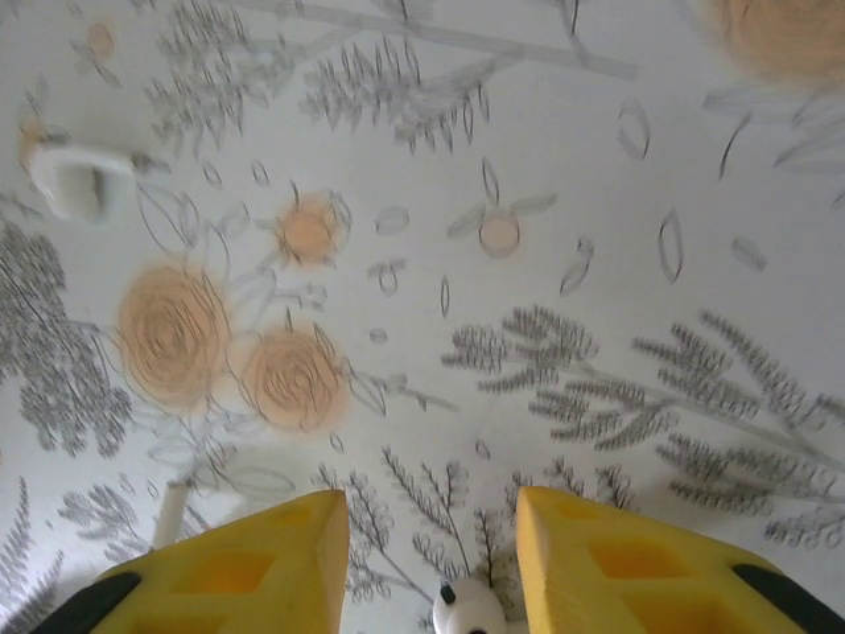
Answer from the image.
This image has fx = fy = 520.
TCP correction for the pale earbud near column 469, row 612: 0.9 centimetres right, 4.3 centimetres down
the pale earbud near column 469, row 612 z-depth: 12.1 centimetres
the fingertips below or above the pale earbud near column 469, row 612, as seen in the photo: above
